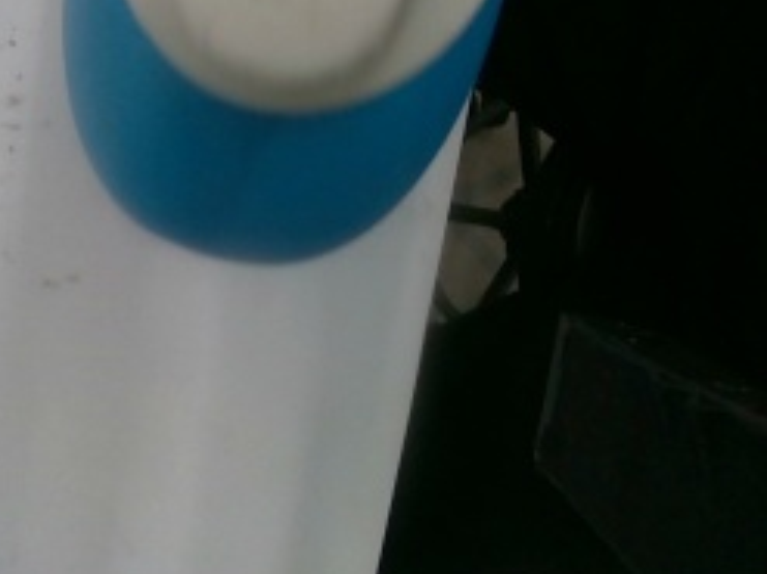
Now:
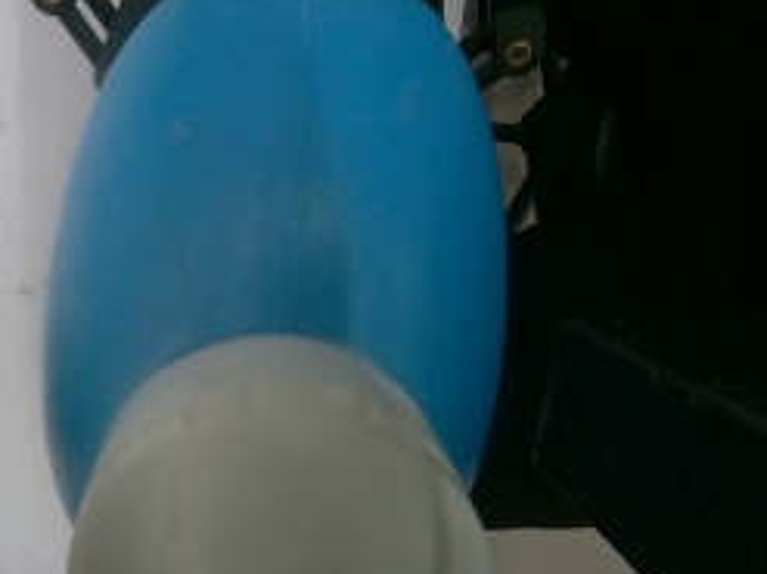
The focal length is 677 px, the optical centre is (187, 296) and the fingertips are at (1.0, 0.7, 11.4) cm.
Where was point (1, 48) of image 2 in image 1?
[54, 52]
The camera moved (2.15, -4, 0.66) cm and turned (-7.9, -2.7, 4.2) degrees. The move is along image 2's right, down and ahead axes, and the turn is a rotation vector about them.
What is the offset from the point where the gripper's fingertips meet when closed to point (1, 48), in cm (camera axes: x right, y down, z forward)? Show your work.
In image 1: (54, 52)
Lens distortion: small
Without the rotation = (54, 52) rotated by (7.9, 2.7, -4.2) degrees = (58, -47)
Disparity in y = -47 - 48 = -95 px
Pixels from centre = -47 - 296 = -343 px
Depth = (focal length * move down - pixels from centre * move ahead) / disparity = (677 * (-4) - (-343) * 0.66) / (-95) = (-2708 - (-226.38)) / (-95) = -2481.62 / (-95) = 26.1 cm
Right of the camera = (x - centre x) * depth / focal length = (1 - 187) * 26.1 / 677 = -7.2 cm
Down from the camera = (y - centre y) * depth / focal length = (48 - 296) * 26.1 / 677 = -9.6 cm
Offset = (right, down, depth) - fingertips = (-7.2, -9.6, 26.1) - (1.0, 0.7, 11.4) = (-8.2, -10.3, 14.7) cm
If I closed now, would that point be between the fingertips? no
